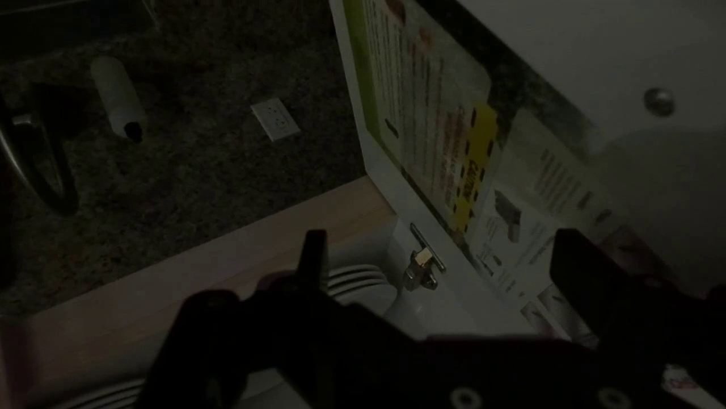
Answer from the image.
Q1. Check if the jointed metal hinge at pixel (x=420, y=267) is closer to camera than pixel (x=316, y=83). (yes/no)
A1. Yes

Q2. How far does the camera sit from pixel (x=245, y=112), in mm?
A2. 919 millimeters

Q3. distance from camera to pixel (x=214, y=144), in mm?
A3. 864 millimeters

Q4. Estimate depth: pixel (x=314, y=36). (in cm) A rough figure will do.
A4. 106 centimeters

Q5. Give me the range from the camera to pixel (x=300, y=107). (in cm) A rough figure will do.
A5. 95 centimeters

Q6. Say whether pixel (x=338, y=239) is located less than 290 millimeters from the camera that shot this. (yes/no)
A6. No

